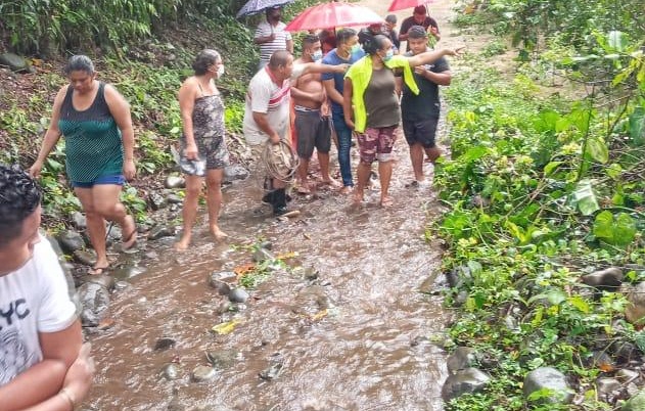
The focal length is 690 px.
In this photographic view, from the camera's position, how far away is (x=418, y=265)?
5.57 m

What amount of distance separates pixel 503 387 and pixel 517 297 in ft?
2.63

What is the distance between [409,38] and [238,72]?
4.93m

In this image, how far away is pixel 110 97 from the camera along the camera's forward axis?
5.16 m

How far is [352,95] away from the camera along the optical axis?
6738mm

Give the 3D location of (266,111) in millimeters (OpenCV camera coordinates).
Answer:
(-526, -874, 6406)

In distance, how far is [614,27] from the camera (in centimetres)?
770

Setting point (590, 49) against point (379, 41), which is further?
point (590, 49)

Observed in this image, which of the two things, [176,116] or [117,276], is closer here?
[117,276]

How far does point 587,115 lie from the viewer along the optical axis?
565 cm

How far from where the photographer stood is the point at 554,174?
5.83 metres

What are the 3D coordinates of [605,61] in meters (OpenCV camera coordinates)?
(2.74, -1.39, 6.62)

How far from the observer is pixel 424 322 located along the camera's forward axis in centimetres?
466

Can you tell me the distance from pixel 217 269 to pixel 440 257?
6.11 ft

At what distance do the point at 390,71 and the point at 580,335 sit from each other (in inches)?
140

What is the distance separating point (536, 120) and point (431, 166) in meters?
1.72

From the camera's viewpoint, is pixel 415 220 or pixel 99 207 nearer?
pixel 99 207

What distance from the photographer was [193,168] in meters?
5.87

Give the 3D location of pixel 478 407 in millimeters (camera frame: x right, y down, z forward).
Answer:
(808, 1043, 3539)

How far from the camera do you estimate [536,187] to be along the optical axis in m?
5.79

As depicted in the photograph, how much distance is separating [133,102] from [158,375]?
490 centimetres

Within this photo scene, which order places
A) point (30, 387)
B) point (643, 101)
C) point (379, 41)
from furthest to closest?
point (379, 41), point (643, 101), point (30, 387)

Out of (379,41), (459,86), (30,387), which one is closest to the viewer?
(30,387)
